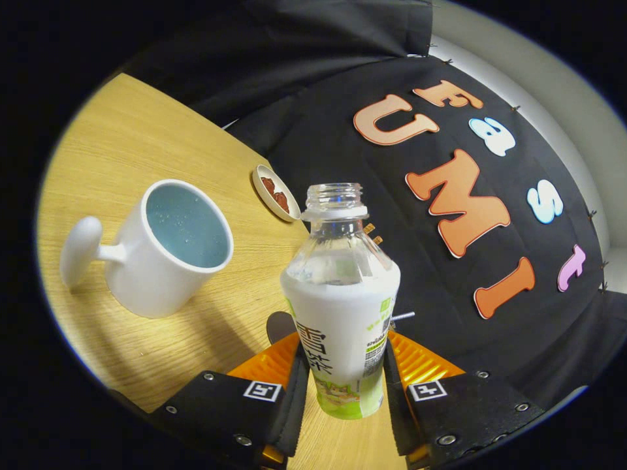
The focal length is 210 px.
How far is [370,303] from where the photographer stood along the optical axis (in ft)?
0.257

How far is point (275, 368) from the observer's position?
0.091m

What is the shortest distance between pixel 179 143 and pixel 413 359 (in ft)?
1.572

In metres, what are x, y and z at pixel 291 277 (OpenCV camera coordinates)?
(-0.010, 0.021, 0.089)

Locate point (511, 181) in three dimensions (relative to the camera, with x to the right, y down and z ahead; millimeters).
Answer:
(726, -252, 523)

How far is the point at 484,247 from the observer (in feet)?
1.743

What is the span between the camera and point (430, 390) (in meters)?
0.054

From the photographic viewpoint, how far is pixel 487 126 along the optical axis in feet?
1.891

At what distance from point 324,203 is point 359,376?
0.110m

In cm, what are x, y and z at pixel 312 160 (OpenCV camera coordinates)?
(-1.2, -32.0, 76.0)

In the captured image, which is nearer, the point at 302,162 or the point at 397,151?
the point at 397,151

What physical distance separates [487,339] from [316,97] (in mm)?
1359

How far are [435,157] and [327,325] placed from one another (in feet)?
2.485

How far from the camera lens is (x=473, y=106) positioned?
607 millimetres

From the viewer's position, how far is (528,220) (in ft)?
1.593

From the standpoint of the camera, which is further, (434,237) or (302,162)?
(302,162)

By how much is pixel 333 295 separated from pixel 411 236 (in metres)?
0.605

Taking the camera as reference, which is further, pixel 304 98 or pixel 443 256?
pixel 304 98

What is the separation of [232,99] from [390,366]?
3.548 feet

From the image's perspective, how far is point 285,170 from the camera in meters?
0.793

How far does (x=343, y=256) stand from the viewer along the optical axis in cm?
8.6
